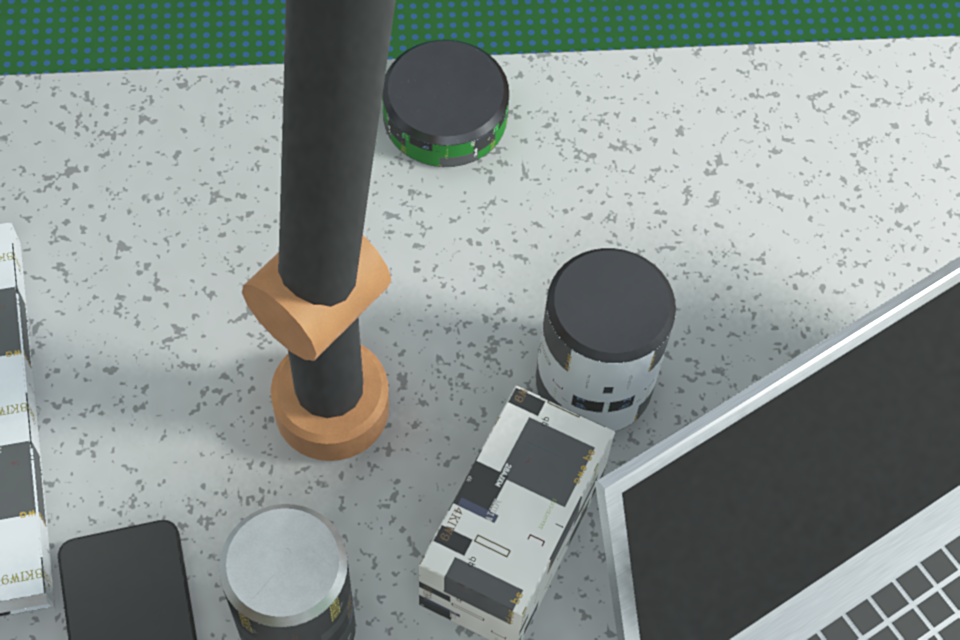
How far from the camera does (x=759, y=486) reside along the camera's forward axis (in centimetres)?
83.8

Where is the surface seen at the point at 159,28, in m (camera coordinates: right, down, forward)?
(-0.441, -0.401, 2.236)

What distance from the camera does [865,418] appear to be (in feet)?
2.81

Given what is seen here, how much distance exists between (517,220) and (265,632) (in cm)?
35.5

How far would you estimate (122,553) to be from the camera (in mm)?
952

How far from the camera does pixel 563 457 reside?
3.009ft

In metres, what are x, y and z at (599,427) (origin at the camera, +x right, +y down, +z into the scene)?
(0.068, 0.061, 0.926)

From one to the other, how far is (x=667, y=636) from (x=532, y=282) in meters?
0.27

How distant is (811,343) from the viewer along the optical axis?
1.04m

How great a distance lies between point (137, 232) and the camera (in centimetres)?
106.0

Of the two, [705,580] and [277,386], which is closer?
[705,580]

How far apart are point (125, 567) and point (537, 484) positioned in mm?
248

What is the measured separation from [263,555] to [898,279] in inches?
18.52

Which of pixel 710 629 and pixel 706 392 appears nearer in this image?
pixel 710 629

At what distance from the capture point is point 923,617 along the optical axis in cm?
94.5

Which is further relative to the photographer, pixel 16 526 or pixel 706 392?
pixel 706 392

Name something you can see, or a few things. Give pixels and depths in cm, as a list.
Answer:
- can (605, 335): 91.3 cm

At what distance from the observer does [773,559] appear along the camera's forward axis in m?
0.90
